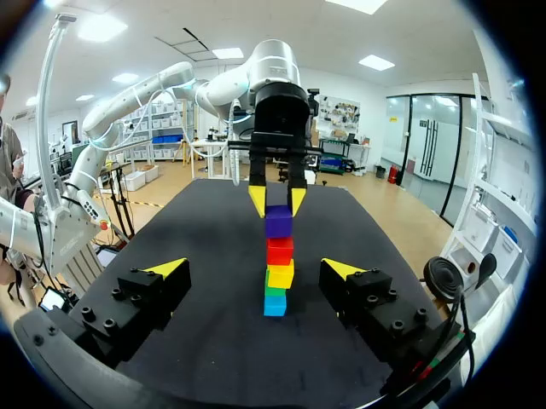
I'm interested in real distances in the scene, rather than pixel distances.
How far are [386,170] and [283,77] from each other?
516.4cm

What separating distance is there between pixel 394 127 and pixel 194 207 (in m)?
5.141

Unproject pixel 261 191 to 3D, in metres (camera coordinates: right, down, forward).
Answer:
(0.000, -0.009, 0.219)

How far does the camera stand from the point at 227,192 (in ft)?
2.144

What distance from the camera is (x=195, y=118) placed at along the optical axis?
4.135 metres

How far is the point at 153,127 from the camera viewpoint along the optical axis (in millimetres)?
3974

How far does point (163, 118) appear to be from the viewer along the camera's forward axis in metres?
3.890

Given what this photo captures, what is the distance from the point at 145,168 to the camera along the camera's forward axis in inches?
115.54

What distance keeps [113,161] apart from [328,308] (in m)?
1.689

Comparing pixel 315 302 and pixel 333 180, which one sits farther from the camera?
pixel 333 180

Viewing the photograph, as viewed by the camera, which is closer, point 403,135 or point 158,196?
point 158,196

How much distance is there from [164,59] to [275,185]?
4246 millimetres

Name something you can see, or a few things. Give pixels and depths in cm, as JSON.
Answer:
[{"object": "purple cube", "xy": [279, 220], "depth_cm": 20.6}]

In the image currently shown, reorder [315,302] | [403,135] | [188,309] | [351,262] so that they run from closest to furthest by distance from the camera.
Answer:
[188,309]
[315,302]
[351,262]
[403,135]

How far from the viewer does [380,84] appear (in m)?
3.425

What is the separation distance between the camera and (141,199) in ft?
7.304

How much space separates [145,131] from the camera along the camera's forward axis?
401.1 cm

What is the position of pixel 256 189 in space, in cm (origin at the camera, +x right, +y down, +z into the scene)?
(-0.6, -1.1, 21.9)
